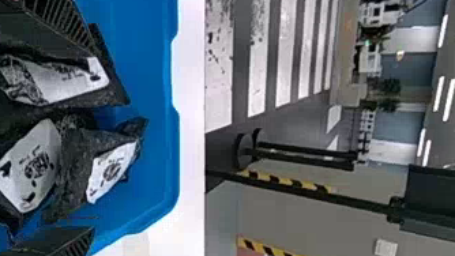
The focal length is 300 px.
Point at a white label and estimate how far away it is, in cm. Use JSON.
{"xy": [23, 177], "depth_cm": 23.3}
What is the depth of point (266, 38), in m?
2.725
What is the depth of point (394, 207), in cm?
132.9
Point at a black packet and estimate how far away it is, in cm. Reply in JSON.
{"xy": [87, 145], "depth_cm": 23.9}
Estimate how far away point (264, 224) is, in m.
2.565
